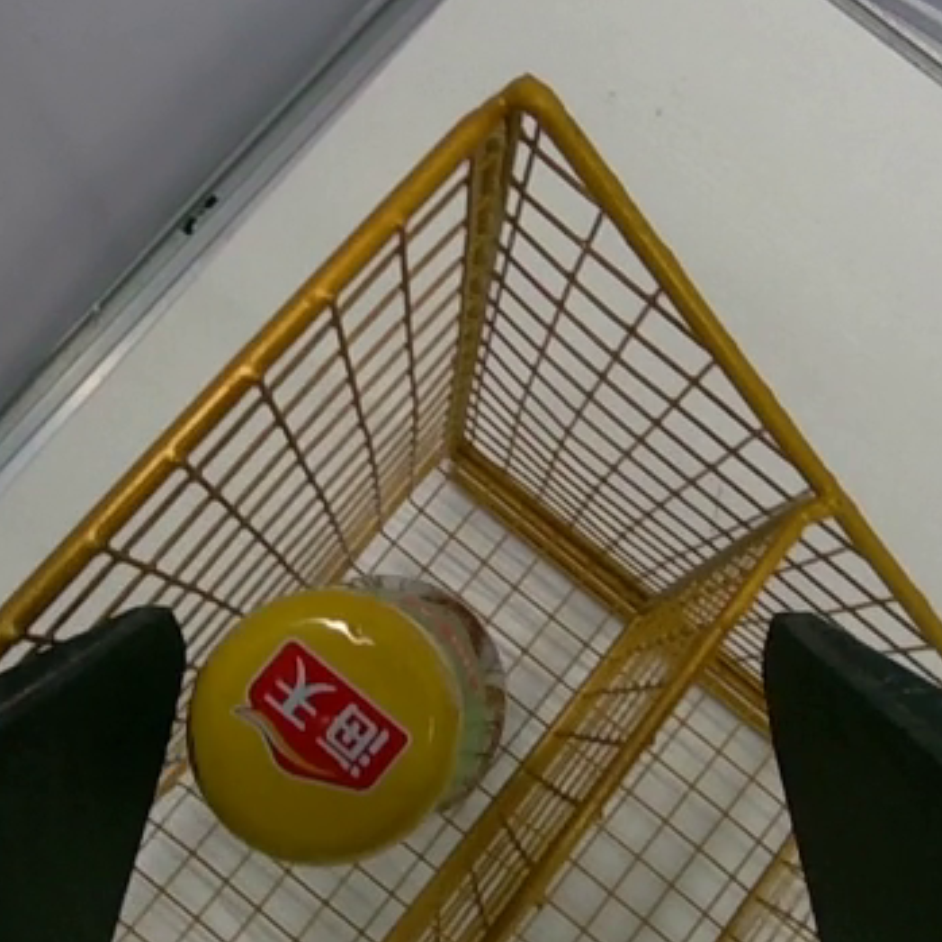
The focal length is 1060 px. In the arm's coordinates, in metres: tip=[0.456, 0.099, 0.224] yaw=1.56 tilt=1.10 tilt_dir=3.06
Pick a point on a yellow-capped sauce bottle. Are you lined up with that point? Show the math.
Yellow-capped sauce bottle: at (344, 722)
Spot straight below the gripper: (417, 692)
Offset right in the image ≈ -0.017 m
Offset up in the image ≈ -0.013 m
Image right, in the arm's axes = (cos(yaw), sin(yaw)) = (cos(1.56), sin(1.56)) = (0.011, 1.000)
Image up, in the arm's axes = (-sin(yaw), cos(yaw)) = (-1.000, 0.011)
Move = offset right × image right + offset up × image up = -0.017 × (0.011, 1.000) + (-0.013) × (-1.000, 0.011) = (0.013, -0.017) m
New position = tip + move = (0.456, 0.099) + (0.013, -0.017) = (0.469, 0.082) m
Length of the move = √(0.013² + (-0.017)²) = 0.021 m
Lined up (within 0.02 m)? 0.021 ≥ 0.02, so no
